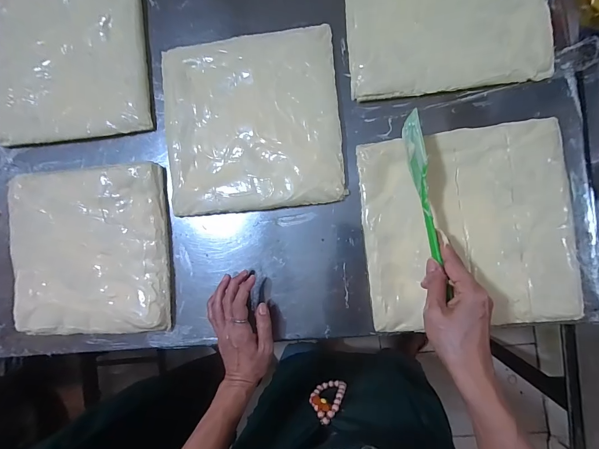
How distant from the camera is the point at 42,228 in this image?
48.1 centimetres

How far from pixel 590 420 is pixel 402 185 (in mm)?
584

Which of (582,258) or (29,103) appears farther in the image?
(29,103)

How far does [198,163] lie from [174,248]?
0.437 feet

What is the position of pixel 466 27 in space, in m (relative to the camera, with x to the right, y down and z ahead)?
(0.218, -0.259, 0.427)

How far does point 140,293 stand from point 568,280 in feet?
1.859

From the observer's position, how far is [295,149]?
45.3 centimetres

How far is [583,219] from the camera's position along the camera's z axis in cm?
41.4

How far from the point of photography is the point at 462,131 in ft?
1.400

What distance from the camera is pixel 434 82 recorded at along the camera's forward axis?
0.433 meters

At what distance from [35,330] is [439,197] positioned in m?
0.615

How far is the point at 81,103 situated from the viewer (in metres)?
0.493

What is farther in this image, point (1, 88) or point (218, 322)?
point (1, 88)

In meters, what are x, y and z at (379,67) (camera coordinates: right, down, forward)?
(0.110, -0.215, 0.447)

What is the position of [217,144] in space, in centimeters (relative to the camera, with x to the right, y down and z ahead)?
(-11.8, -11.6, 47.1)

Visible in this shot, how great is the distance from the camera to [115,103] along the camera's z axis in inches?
19.20

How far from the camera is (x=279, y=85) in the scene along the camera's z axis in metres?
0.458

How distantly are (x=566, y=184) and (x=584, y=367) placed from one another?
40.8 centimetres

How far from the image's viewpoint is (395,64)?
443 millimetres

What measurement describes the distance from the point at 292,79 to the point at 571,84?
36.2 centimetres

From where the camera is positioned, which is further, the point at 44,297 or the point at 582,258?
the point at 44,297
